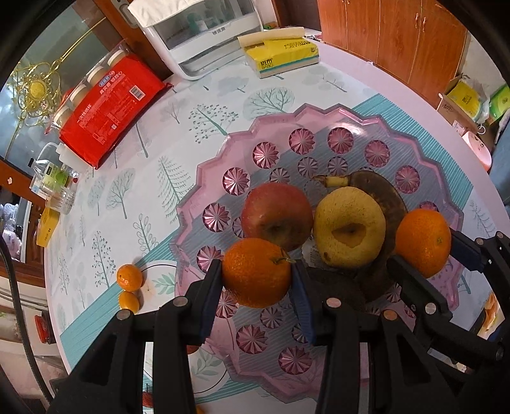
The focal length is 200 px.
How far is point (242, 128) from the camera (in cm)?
28.5
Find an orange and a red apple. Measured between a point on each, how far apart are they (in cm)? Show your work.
Orange: pixel (257, 283), depth ≈ 10.0 cm
Red apple: pixel (277, 215), depth ≈ 15.7 cm
Difference in the image plane ≈ 4.1 cm
Depth difference = 15.7 - 10.0 = 5.7 cm
Distance = √(difference in the image plane² + depth difference²) = √(4.1² + 5.7²) = 7.0 cm
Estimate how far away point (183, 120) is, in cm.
33.5
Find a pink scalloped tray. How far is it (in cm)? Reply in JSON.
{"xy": [220, 159], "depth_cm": 19.1}
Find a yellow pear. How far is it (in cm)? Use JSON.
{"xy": [349, 226], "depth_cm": 14.2}
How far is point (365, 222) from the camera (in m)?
0.134
